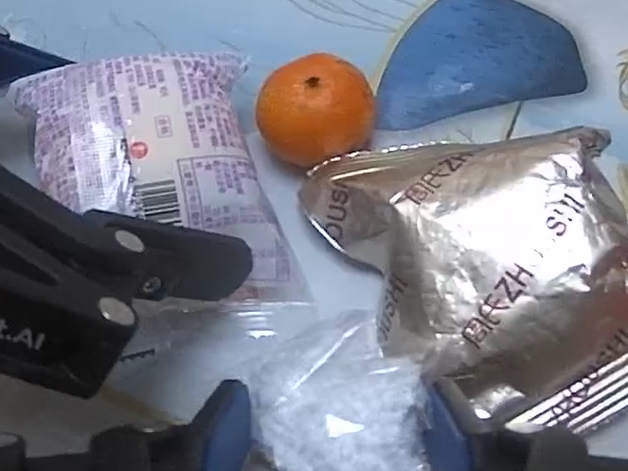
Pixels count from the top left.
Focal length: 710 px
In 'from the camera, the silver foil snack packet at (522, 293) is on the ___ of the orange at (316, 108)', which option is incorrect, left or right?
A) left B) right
A

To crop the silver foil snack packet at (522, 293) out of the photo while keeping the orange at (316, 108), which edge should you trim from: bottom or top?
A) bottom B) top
A

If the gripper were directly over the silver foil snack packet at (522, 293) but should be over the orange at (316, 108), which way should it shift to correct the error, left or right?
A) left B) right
A

